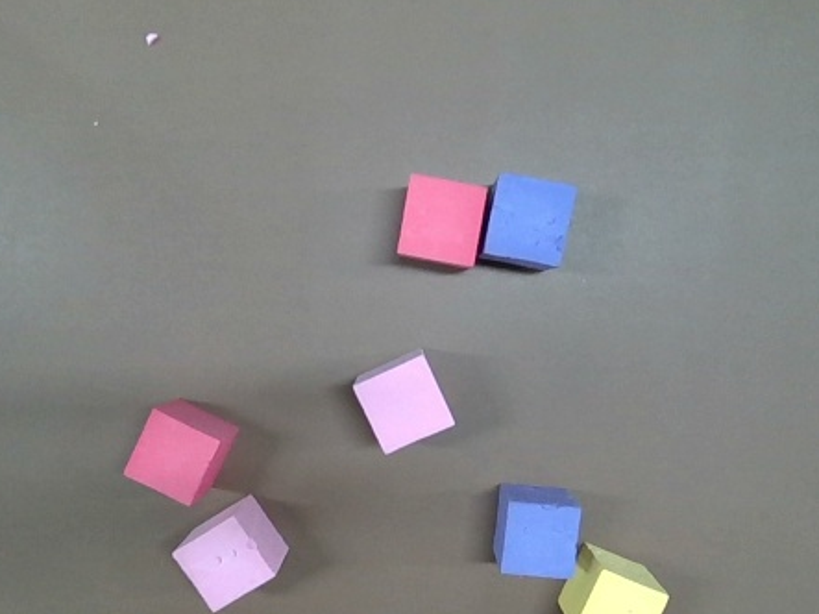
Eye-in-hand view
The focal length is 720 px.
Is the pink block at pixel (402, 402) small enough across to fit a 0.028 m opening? No.
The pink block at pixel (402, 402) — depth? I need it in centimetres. 54.6
